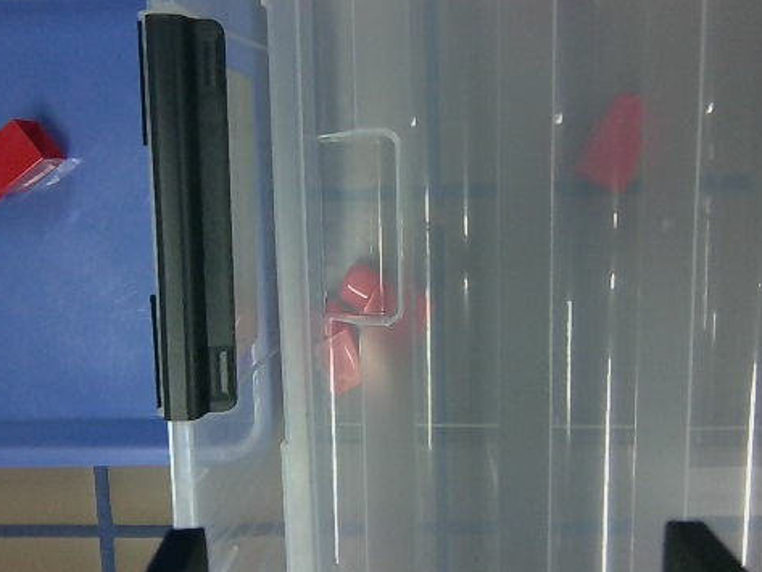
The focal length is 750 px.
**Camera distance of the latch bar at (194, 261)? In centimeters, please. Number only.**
31.8

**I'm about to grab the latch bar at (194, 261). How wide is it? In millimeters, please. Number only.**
31

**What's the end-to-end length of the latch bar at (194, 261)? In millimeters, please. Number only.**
169

